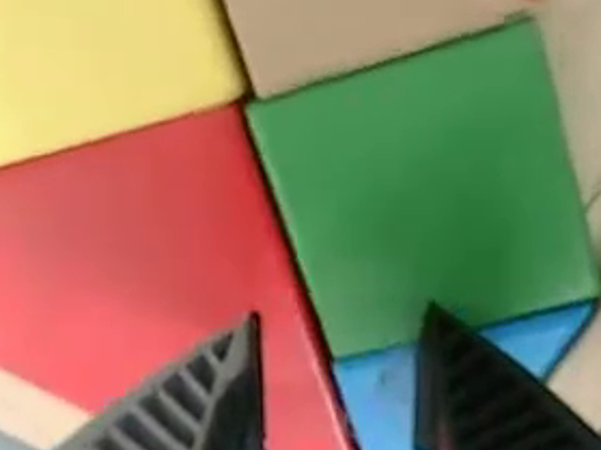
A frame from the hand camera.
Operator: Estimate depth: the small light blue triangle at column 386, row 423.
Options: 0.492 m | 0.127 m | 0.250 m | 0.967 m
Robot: 0.127 m
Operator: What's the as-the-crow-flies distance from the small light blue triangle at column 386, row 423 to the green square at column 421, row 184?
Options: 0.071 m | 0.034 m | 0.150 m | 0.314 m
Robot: 0.034 m
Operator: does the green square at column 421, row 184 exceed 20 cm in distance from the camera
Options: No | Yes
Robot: No
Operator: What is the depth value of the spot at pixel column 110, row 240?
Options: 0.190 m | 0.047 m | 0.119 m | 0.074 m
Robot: 0.119 m
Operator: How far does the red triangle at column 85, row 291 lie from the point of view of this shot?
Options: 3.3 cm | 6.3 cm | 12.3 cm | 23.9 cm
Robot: 12.3 cm
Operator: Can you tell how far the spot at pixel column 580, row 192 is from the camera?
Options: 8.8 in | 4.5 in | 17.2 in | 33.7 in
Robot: 4.5 in
